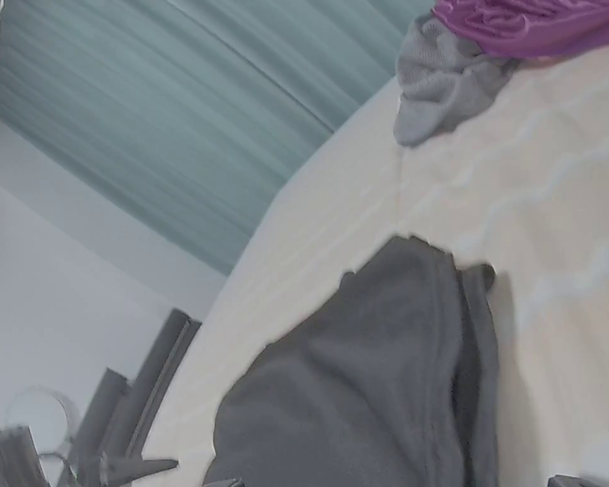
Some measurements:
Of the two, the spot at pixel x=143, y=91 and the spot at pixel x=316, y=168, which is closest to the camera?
the spot at pixel x=316, y=168
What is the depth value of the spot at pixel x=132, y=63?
5.9 feet
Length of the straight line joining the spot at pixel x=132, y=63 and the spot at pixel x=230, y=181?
3.1 feet
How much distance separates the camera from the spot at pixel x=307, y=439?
0.5 feet
